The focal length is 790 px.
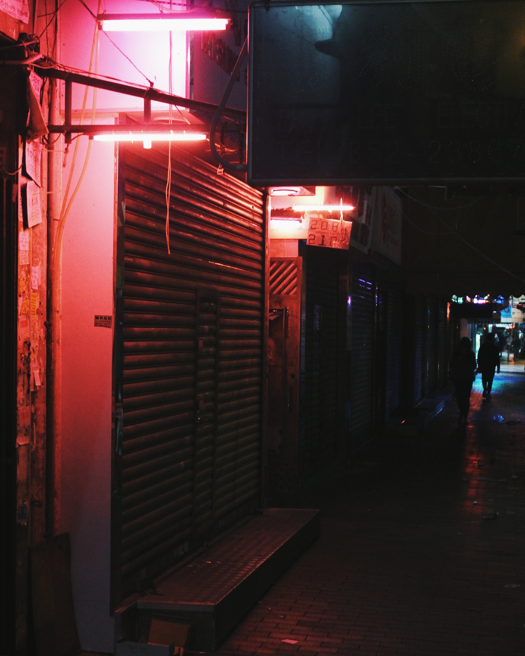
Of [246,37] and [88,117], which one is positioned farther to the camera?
[88,117]

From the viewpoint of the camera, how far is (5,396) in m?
5.02

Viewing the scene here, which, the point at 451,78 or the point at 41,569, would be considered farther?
the point at 41,569

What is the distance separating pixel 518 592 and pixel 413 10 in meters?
5.03

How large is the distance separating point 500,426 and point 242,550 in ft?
43.4

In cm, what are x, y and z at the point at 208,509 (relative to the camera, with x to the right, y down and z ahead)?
(-50, 168, 727)

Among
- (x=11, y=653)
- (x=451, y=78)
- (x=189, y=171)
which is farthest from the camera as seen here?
(x=189, y=171)

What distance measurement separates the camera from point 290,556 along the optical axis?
758cm

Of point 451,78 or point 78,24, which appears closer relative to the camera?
point 451,78

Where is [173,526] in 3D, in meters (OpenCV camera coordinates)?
(-0.73, 1.63, 6.48)

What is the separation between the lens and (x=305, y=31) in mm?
4324

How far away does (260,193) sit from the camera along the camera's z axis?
352 inches

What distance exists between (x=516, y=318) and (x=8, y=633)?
66.6 m

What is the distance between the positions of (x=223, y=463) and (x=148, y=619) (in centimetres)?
233

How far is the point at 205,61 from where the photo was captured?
19.6 ft

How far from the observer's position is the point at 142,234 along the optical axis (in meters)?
5.90

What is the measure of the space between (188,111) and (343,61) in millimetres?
1653

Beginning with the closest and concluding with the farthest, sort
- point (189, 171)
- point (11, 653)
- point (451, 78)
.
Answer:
point (451, 78), point (11, 653), point (189, 171)

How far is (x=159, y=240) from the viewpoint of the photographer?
618 cm

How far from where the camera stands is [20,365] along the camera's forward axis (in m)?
5.10

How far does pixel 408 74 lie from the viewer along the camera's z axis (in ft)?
13.9

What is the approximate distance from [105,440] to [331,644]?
2.22 metres

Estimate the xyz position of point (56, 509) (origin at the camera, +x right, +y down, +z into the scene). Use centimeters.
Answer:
(-143, 126, 546)
